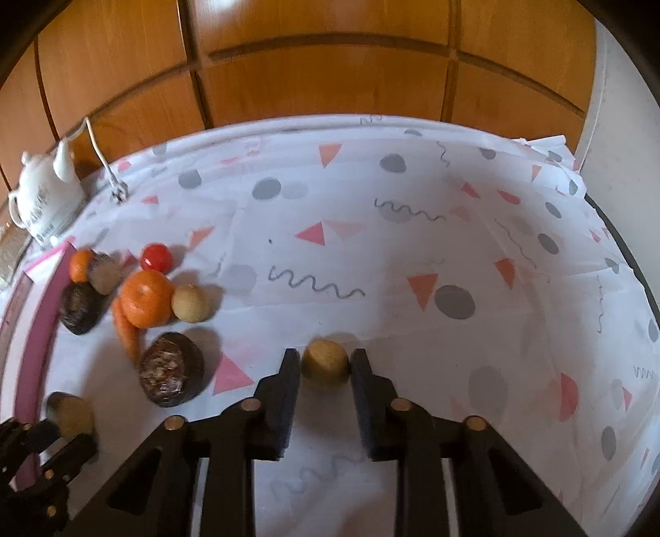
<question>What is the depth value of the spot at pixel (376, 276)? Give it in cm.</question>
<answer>Around 17.2 cm.</answer>
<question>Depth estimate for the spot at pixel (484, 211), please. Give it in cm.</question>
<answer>About 21.5 cm from the camera.</answer>
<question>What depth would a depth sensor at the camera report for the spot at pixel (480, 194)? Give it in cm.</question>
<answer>The camera is 23.1 cm from the spot at pixel (480, 194).</answer>
